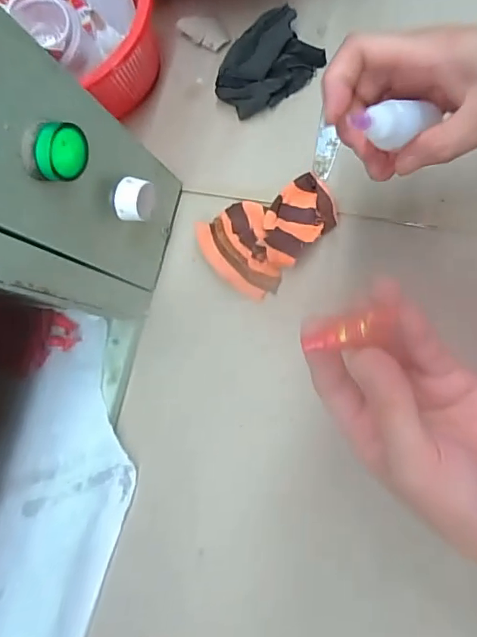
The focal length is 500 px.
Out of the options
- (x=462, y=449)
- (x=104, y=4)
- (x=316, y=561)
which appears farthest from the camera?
(x=104, y=4)

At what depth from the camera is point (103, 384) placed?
366mm

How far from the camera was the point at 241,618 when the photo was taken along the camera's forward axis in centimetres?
33.3

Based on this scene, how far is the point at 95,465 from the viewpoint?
0.36 meters

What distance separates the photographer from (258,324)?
35.5cm

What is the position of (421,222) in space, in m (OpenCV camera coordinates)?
(0.130, -0.069, 0.332)

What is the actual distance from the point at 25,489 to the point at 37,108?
0.23 meters

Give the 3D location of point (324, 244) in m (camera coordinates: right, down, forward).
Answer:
(0.063, -0.055, 0.346)

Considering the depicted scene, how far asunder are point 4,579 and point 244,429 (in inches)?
6.33

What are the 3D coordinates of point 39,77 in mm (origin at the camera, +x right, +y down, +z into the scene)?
(-90, -114, 237)

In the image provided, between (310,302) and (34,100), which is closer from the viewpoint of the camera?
(34,100)

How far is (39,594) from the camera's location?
0.35m

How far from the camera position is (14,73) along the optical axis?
22.6 cm

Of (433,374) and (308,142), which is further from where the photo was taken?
(308,142)

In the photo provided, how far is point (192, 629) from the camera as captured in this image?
33.7 centimetres

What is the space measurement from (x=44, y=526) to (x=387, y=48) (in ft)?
1.12

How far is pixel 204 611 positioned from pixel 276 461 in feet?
0.29

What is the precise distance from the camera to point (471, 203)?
0.32 metres

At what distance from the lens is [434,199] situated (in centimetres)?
32.9

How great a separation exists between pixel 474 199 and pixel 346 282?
107mm

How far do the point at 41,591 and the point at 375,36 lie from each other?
36.6cm

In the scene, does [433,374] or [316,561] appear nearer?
[433,374]

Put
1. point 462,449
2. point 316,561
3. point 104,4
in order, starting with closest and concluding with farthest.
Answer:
1. point 462,449
2. point 316,561
3. point 104,4
